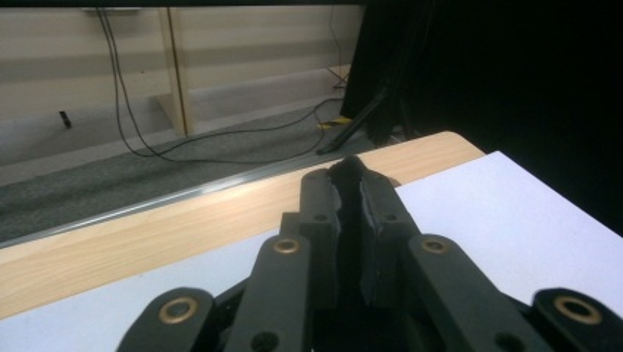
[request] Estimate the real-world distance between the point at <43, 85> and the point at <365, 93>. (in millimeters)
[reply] 1271
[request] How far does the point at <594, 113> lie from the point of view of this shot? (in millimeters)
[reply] 964
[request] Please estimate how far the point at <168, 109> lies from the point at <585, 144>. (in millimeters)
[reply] 1668
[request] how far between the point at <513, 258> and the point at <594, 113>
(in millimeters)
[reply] 876
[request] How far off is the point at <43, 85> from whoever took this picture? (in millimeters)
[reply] 1071
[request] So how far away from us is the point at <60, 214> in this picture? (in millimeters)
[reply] 1116
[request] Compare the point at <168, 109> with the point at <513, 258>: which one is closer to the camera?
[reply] point at <513, 258>
